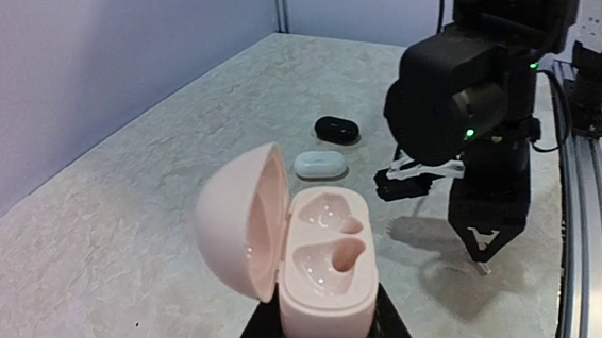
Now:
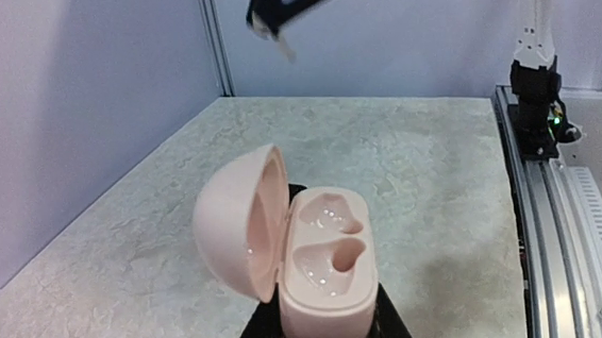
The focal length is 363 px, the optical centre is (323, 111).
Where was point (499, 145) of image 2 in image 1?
[552, 115]
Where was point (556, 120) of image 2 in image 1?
out of view
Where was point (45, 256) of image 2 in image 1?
[78, 166]
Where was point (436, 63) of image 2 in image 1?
hidden
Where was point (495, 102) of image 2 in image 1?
[551, 75]
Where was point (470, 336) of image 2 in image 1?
[503, 296]
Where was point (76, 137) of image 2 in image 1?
[125, 52]
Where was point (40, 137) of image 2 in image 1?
[90, 48]
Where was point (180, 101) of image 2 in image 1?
[234, 31]
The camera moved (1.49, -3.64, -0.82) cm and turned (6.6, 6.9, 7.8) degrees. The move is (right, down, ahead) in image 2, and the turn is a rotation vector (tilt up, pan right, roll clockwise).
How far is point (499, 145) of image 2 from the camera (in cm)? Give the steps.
In image 1: (552, 115)
Lens distortion: too large to triangulate
Depth ≈ 58.5 cm
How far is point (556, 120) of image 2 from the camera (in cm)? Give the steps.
In image 1: out of view, so can't triangulate
Depth ≈ 56.1 cm
